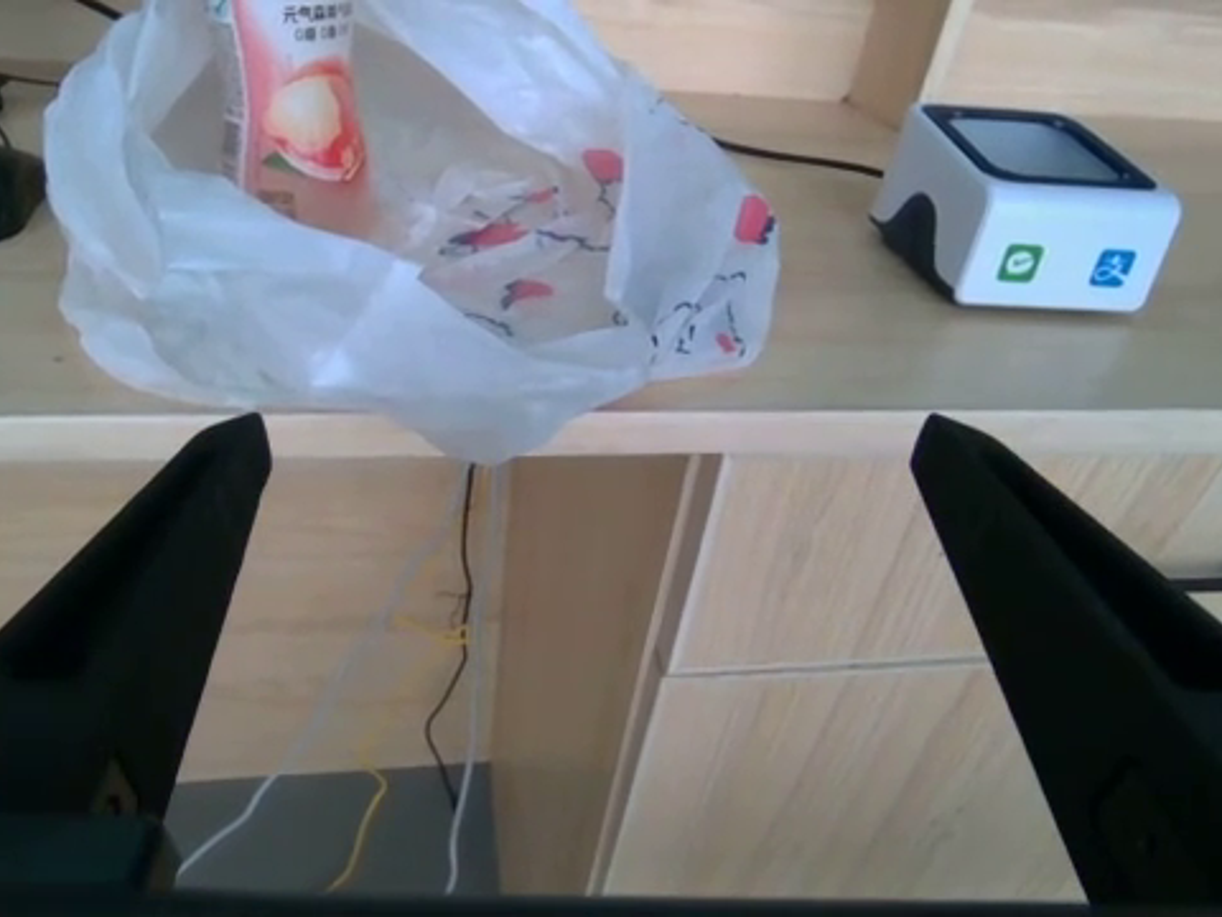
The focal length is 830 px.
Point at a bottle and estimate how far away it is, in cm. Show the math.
Position in the image: (296, 143)
Opposite edges: (227, 123), (358, 112)
Size in pixels = √((358 − 227)² + (123 − 112)²) = 131 px
Real size ≈ 5.6 cm
Distance from the camera = focal length × real size ÷ size in pixels = 830 × 5.6 ÷ 131 = 35.5 cm
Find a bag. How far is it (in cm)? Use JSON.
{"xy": [563, 278], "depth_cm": 37.9}
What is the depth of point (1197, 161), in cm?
67.1
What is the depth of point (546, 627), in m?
0.688
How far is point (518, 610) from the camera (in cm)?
83.4
